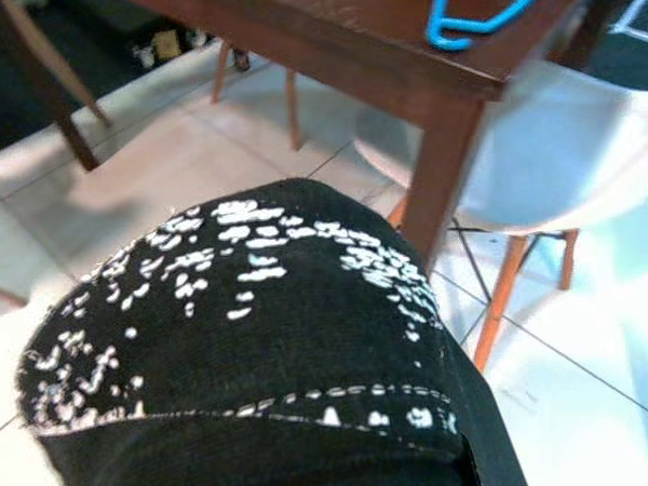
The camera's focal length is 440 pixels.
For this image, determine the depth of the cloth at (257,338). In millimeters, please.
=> Around 71 millimeters.
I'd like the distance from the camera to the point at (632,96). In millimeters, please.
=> Around 756 millimeters.
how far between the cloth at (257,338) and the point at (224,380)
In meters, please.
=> Around 0.008 meters.
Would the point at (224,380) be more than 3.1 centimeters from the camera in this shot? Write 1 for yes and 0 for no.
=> 1
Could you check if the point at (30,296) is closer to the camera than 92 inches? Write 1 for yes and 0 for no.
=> 1
